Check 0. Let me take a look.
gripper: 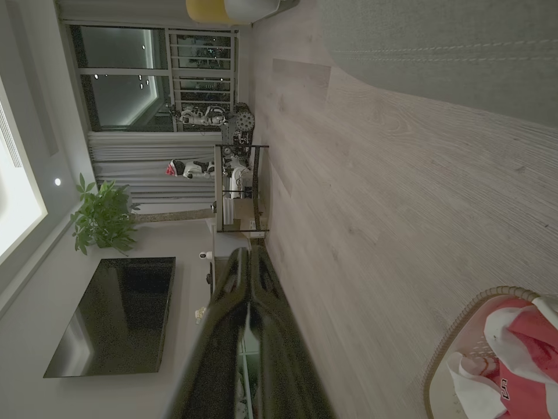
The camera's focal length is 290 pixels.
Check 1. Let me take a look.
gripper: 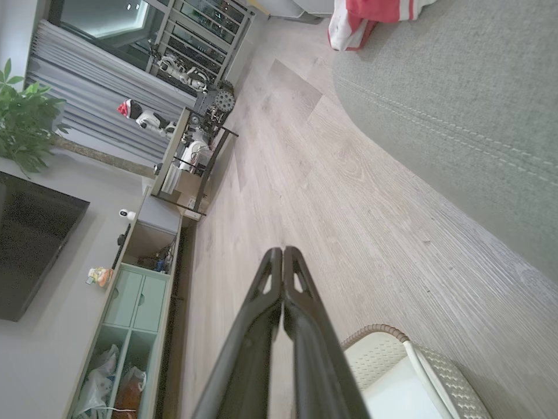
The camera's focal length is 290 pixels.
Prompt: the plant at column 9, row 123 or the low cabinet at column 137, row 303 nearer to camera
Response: low cabinet

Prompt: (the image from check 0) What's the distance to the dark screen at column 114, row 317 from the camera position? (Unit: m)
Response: 2.36

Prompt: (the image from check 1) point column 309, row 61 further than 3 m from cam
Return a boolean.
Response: false

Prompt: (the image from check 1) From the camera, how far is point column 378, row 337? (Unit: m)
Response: 0.46

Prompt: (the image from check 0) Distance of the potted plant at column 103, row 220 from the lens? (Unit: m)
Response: 3.54

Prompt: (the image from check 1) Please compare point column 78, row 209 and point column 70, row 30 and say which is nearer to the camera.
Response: point column 78, row 209

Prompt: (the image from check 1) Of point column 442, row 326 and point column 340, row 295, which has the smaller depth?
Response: point column 442, row 326

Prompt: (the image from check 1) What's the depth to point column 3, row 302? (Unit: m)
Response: 1.71

